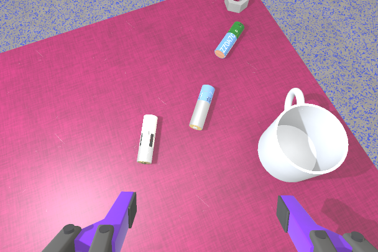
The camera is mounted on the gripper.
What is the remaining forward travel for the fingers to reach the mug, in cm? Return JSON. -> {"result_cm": 25}
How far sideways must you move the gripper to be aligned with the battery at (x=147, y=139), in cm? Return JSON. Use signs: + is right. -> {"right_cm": -7}
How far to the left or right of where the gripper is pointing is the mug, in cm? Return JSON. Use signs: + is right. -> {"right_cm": 16}
